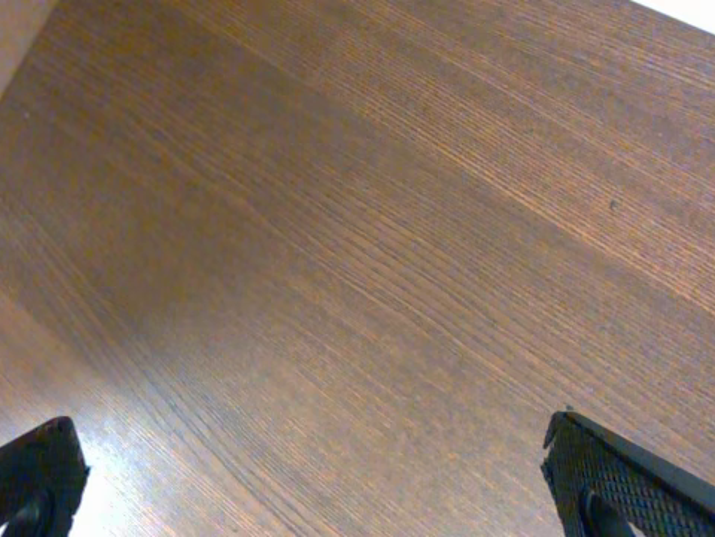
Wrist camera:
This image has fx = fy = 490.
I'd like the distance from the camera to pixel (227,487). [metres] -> 0.341 metres
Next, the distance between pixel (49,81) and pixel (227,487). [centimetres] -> 38.0 centimetres
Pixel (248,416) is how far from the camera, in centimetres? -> 34.4 centimetres
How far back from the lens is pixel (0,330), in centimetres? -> 39.1 centimetres
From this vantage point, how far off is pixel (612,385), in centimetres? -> 30.8 centimetres
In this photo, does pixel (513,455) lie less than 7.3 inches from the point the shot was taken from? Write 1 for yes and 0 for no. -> 0
